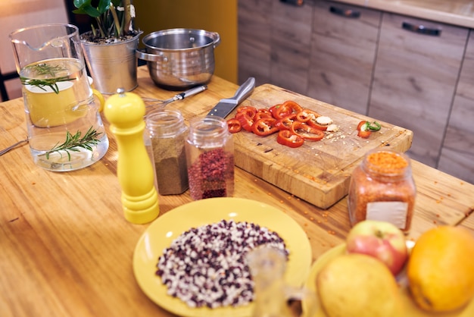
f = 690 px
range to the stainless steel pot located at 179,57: 1400 mm.
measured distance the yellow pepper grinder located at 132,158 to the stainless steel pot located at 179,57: 460 mm.
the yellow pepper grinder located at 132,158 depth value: 990 mm.
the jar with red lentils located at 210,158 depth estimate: 1049 mm.
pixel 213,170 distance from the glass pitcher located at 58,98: 305 mm.
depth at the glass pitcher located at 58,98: 1155 mm.
